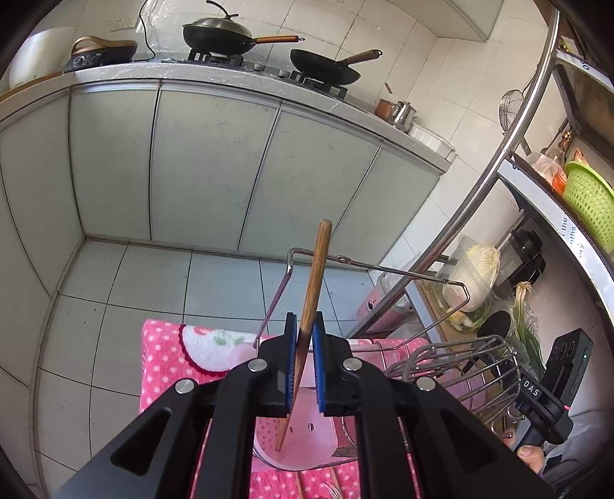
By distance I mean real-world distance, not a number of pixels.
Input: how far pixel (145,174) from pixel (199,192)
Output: 8.9 inches
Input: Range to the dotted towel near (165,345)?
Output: 10.1 inches
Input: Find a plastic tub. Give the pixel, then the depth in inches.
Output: (307,449), 4.8 inches
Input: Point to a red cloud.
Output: I can't spot any red cloud.
